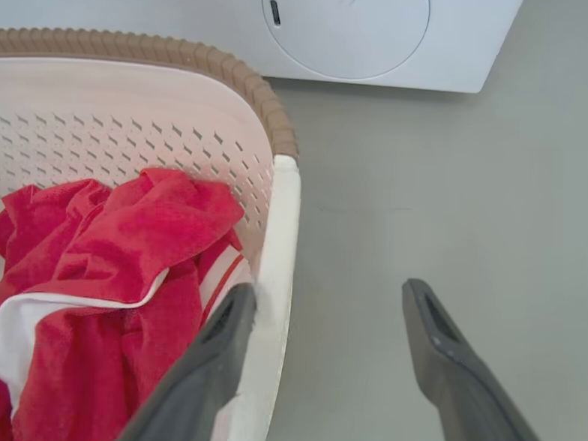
Estimate how far from the lens the white washing machine @ (481, 25) is. Reply in plain English.

23.3 cm from the camera.

Report the depth value at point (340, 436). Reply in plain English.

I'd say 24.7 cm.

Point (229, 214) vs point (393, 71): is the first one nearer the camera? (Y/N)

Y.

Tell me if point (516, 45) is nearer to the camera than 20 cm. (Y/N)

N.

distance from camera to point (33, 282)? Reply in plain English.

26.2 cm, roughly.

What's the distance to point (583, 424) from the camera position? Reply in plain English.

Roughly 22.3 cm.

